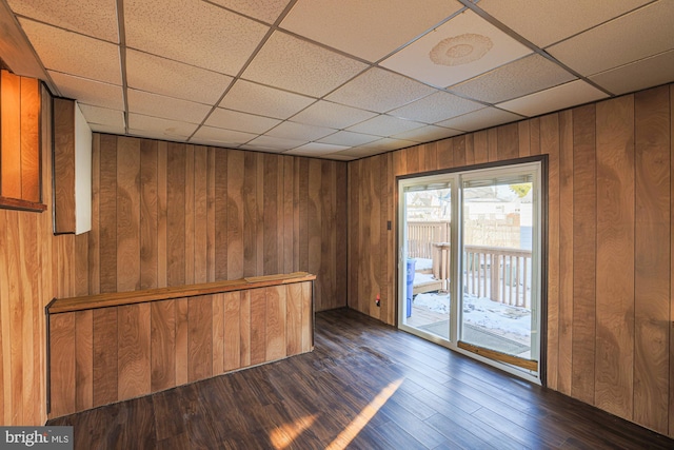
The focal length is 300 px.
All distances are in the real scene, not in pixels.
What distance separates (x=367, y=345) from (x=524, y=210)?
247 centimetres

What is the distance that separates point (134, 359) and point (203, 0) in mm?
2976

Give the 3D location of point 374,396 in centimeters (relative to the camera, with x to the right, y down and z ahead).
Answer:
(35, 160, 283)

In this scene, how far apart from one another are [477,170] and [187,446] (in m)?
3.75

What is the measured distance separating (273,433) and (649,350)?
2.97 m

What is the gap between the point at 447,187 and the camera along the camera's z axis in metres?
3.91

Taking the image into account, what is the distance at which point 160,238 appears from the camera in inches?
159

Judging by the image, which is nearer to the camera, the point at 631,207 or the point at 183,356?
the point at 631,207

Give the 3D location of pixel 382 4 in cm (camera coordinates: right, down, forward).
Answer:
(21, -101, 140)

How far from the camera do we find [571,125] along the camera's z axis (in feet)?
9.06

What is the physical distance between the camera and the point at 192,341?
3.11 m

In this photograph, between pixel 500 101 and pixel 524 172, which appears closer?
pixel 500 101

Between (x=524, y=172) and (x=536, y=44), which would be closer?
(x=536, y=44)

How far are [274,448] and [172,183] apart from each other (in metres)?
3.38

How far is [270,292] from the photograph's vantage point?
140 inches

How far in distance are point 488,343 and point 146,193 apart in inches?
182

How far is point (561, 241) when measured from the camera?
2.85 meters

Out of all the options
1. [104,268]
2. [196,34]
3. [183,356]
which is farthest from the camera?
[104,268]

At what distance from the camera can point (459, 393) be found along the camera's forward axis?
2.88 m

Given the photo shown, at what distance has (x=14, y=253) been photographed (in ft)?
6.01

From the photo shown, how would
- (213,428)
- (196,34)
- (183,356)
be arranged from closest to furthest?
1. (196,34)
2. (213,428)
3. (183,356)

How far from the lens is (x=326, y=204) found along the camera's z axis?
5.45 meters

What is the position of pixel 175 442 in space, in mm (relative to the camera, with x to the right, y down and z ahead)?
(-1195, 1604, 2254)
